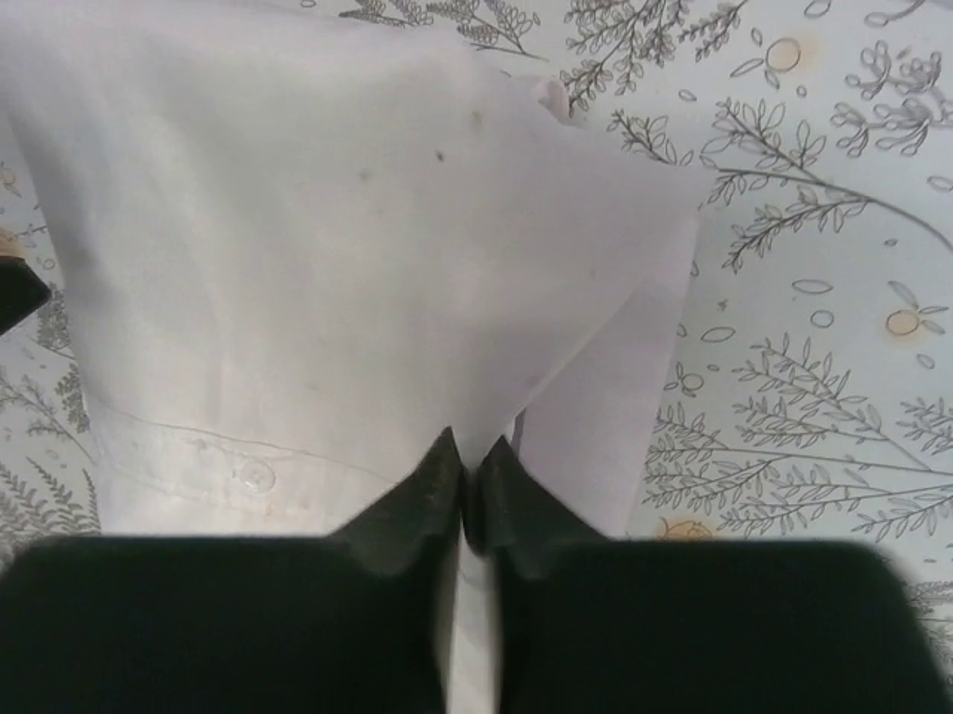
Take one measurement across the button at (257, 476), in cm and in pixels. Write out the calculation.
Physical size: about 1.5 cm
Edge pixels: (245, 464), (270, 490)
Size in the image = sqrt((270 - 245)^2 + (490 - 464)^2) = 36 px
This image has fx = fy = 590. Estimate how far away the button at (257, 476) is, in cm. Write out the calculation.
Distance from the camera = focal length * physical size / size in the image = 590 * 1.5 / 36 = 24.6 cm
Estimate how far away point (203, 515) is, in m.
0.247
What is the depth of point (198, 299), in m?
0.235
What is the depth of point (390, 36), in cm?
19.6
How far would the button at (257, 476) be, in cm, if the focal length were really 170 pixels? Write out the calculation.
Distance from the camera = focal length * physical size / size in the image = 170 * 1.5 / 36 = 7.1 cm
